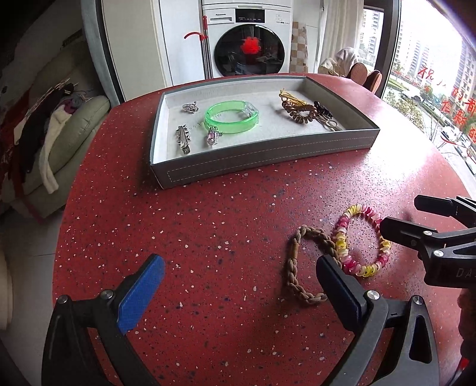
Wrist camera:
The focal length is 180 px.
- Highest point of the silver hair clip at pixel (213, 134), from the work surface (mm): 18
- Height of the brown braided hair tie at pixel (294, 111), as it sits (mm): 25
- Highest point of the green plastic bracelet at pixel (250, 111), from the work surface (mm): 20
